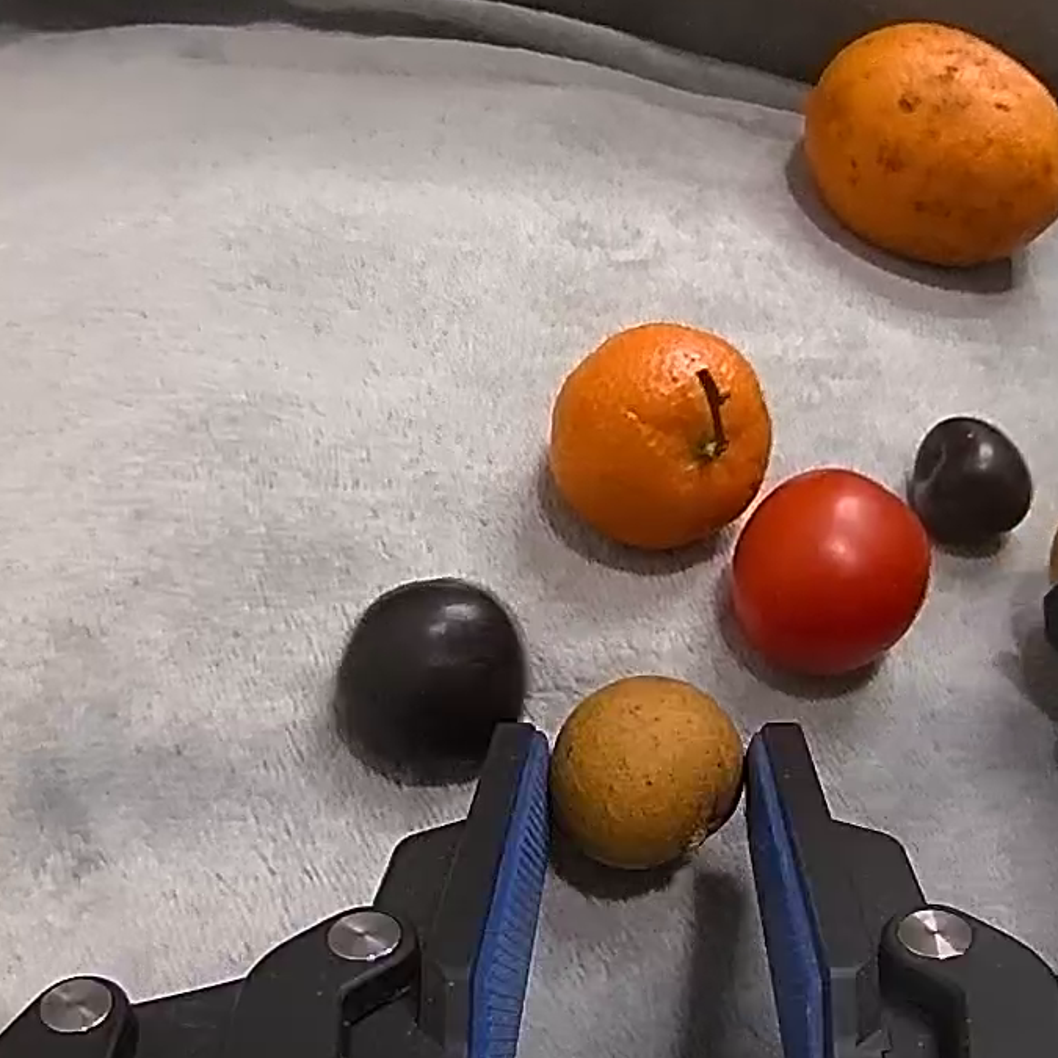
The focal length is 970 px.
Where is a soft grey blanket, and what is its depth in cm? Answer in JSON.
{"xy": [43, 436], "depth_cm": 14.3}
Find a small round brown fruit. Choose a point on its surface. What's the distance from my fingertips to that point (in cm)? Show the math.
Where the fingertips would meet: at (647, 754), depth ≈ 13.1 cm
Small round brown fruit: at (646, 773), depth ≈ 11.5 cm
Ahead = object depth − fingertip depth = 11.5 − 13.1 = -1.6 cm
Right of the fingertips ≈ 0.0 cm
Down from the fingertips ≈ -0.2 cm
Straight-line distance = √(ahead² + right² + down²) = √((-1.6)² + 0.0² + (-0.2)²) = 1.6 cm
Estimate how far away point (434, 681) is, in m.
0.119
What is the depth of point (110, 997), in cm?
6.6
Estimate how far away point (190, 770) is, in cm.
11.6
